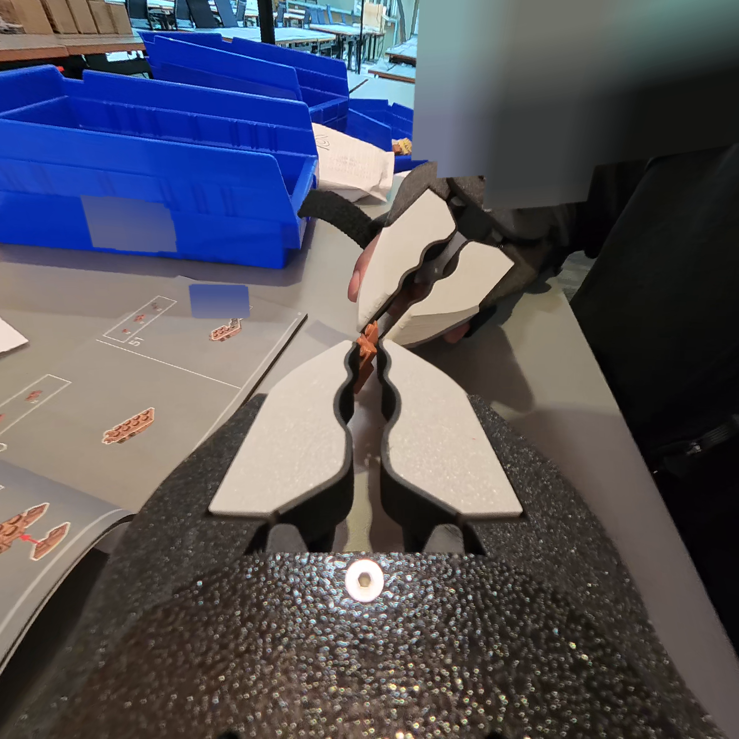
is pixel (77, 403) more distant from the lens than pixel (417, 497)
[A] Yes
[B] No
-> A
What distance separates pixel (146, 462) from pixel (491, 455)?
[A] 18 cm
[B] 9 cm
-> A
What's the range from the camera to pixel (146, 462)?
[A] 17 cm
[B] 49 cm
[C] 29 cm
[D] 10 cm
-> A
